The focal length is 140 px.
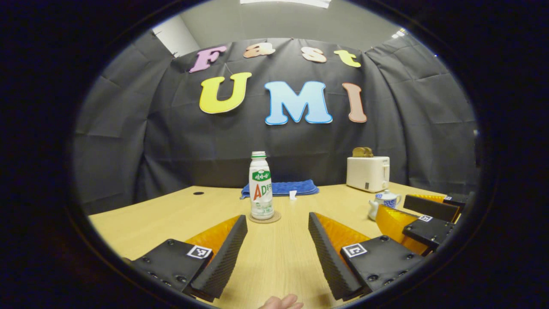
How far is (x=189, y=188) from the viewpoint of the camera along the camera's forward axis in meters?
0.70

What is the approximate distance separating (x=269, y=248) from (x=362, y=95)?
3.348 feet

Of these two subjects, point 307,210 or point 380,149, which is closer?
point 307,210

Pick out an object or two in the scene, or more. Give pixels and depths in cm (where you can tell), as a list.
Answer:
- cloth (285,188): 61.8 cm
- bottle (261,187): 33.0 cm
- teapot (385,202)

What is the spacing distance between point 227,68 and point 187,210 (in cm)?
96.0

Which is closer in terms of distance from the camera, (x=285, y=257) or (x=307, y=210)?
(x=285, y=257)

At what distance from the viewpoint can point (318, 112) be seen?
2.317 ft

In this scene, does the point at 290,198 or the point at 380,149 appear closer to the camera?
the point at 290,198

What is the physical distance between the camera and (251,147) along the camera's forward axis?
0.73m

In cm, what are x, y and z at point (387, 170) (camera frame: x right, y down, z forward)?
(49.4, 6.5, 44.8)

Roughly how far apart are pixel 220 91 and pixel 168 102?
469 mm

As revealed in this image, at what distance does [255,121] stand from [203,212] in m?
0.57

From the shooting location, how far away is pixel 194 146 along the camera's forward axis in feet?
2.42

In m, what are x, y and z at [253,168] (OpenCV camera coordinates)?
(-0.054, 0.031, 0.331)

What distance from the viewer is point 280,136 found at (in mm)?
719

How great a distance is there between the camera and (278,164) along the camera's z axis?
0.73m

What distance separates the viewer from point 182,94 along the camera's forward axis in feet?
2.37

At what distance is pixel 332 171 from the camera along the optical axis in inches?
28.47
